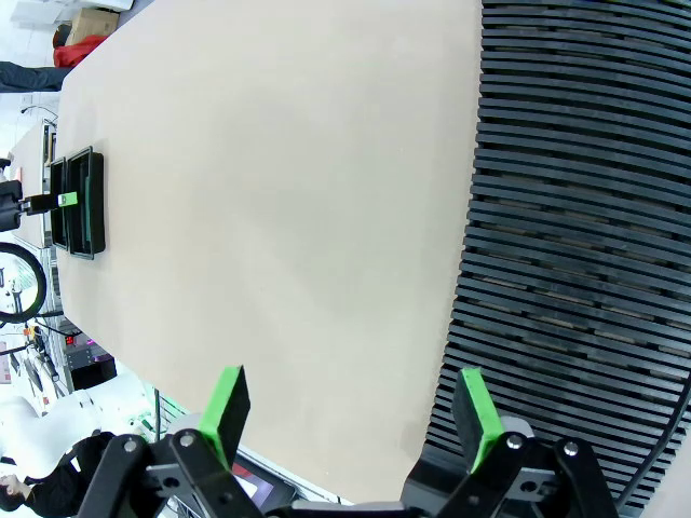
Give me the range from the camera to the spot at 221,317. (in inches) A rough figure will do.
That's 16 inches.

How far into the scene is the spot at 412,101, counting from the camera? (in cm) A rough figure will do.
The spot at 412,101 sits about 26 centimetres away.

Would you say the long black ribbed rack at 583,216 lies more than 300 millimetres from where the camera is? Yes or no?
no

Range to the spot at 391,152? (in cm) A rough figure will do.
Roughly 27 centimetres from the viewpoint.

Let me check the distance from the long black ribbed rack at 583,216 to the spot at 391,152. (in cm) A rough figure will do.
Roughly 14 centimetres.

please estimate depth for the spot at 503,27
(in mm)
Somewhere near 193 millimetres.

